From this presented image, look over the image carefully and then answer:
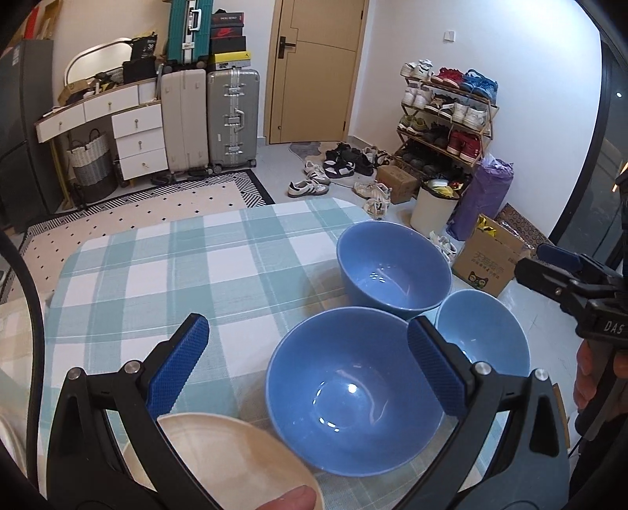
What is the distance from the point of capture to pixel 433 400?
20.0cm

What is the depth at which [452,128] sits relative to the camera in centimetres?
149.9

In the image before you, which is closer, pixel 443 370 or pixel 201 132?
pixel 443 370

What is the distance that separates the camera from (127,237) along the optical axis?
45.3 cm

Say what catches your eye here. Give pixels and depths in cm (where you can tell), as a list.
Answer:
- shoe rack (444, 118): 141.1 cm
- paler bowl (487, 341): 30.1 cm
- cardboard box (487, 259): 111.2 cm
- cream plate (228, 459)
- checked tablecloth (165, 275): 39.1 cm

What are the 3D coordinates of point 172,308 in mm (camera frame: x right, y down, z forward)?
(-222, 102, 341)

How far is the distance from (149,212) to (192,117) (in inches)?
30.83

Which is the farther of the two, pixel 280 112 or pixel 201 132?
pixel 280 112

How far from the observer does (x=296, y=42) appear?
1.826 m

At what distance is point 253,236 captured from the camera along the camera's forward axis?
1.636ft

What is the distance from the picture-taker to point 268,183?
186.4 cm

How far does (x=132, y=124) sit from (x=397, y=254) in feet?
6.381

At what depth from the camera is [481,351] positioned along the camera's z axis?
303 mm

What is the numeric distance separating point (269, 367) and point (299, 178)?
1880 millimetres

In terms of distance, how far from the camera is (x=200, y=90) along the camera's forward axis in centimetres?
137.6

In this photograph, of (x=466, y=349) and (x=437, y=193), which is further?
(x=437, y=193)

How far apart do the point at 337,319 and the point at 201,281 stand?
24.9cm

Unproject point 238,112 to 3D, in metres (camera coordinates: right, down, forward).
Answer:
(-0.544, -1.055, 1.635)
